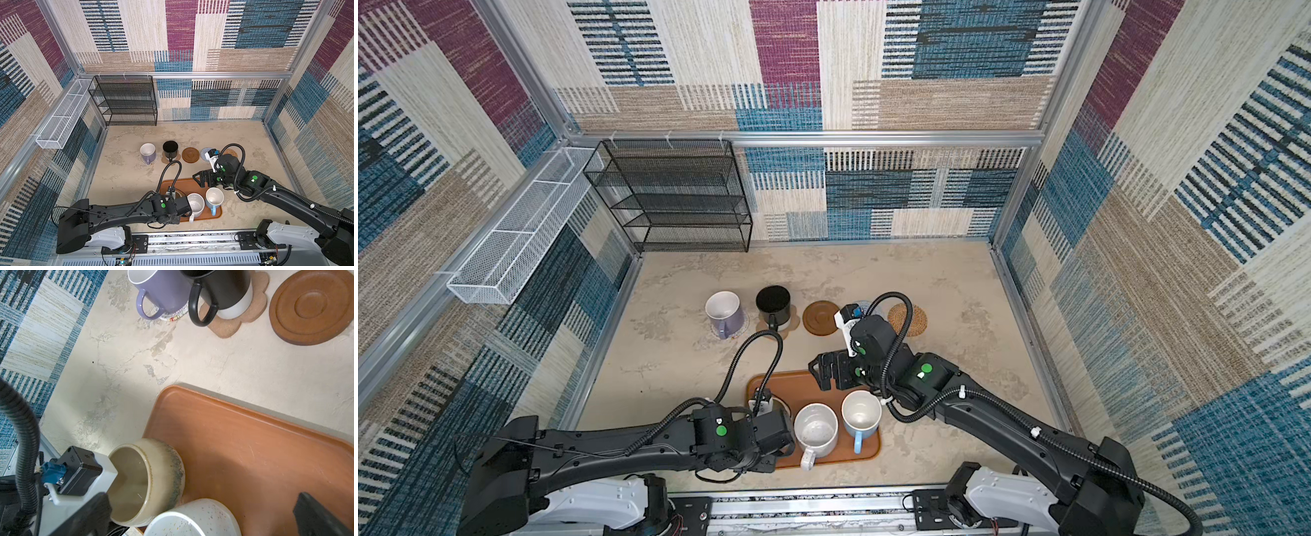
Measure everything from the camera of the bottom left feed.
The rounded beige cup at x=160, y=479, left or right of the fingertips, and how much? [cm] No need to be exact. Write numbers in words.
left by five centimetres
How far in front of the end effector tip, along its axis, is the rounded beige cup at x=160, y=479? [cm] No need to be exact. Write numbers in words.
ten centimetres
